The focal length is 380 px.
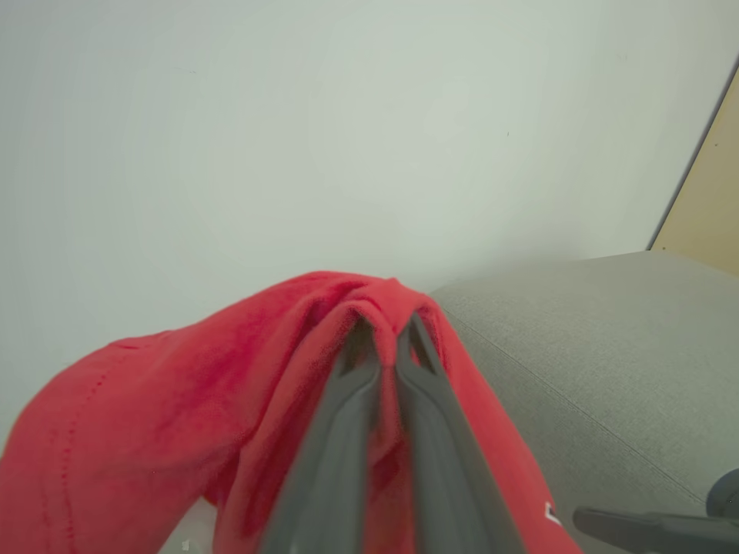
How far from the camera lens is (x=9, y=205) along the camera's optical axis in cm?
46.6

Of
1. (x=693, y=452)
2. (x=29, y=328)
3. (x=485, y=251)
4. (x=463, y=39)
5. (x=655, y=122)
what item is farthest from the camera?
(x=655, y=122)

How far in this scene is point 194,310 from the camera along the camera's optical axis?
658mm

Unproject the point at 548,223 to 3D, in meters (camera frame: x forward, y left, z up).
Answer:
(1.132, -0.557, 0.167)

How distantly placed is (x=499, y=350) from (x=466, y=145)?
47.4cm

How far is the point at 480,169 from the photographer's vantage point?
0.856 m

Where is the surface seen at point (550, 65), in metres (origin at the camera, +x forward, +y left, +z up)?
(0.816, -0.417, 0.487)

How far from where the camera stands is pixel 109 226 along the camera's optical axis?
1.752 ft

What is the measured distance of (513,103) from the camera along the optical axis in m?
0.810

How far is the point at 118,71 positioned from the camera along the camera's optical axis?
45.8cm

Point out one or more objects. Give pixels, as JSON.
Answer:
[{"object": "red cloth", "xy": [170, 401]}]

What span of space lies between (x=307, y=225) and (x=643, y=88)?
3.721ft

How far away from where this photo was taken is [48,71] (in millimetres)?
426

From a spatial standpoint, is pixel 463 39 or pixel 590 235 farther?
pixel 590 235

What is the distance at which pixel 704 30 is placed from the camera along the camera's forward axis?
1.104 m

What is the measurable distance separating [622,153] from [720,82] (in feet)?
2.191

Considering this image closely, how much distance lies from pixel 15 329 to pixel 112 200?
8.89 inches

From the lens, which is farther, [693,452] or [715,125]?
[715,125]
